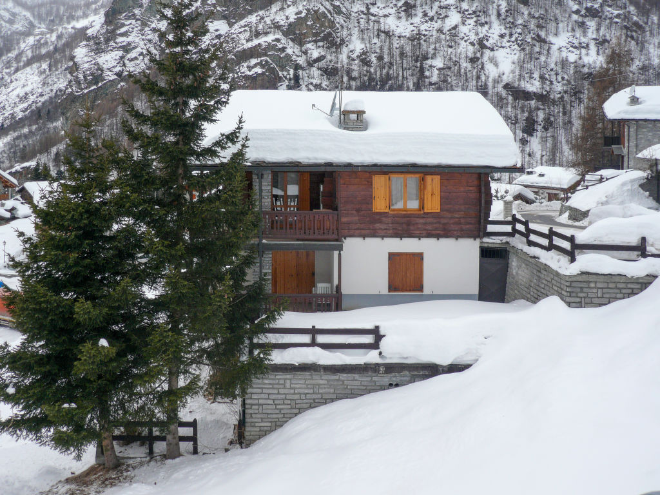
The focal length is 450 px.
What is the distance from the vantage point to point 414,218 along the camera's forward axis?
49.7 feet

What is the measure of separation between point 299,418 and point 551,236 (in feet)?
28.2

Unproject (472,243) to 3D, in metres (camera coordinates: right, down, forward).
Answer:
(4.78, -0.14, 15.30)

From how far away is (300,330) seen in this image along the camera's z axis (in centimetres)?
1157

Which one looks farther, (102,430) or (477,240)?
(477,240)

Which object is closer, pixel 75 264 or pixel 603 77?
pixel 75 264

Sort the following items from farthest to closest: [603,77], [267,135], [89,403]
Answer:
[603,77] > [267,135] > [89,403]

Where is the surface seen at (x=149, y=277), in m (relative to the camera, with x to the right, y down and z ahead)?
(-3.98, 0.66, 10.05)

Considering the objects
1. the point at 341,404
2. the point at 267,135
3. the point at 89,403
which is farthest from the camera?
the point at 267,135

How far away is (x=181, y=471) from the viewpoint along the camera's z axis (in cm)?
1020

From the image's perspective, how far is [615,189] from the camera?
2700 cm

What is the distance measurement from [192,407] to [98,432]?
527 cm

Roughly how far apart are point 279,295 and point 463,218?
21.6 ft

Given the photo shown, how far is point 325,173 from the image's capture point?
52.1 feet

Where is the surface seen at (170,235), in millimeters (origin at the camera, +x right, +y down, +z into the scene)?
(-3614, -270, 10305)

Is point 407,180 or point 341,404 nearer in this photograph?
point 341,404

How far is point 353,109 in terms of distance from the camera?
48.9 ft

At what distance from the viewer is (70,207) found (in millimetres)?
9070

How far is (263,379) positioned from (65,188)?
6.31m

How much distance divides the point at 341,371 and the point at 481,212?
729 cm

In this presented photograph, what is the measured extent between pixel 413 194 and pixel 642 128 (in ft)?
97.6

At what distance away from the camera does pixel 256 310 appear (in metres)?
11.4

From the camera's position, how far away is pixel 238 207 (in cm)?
1012
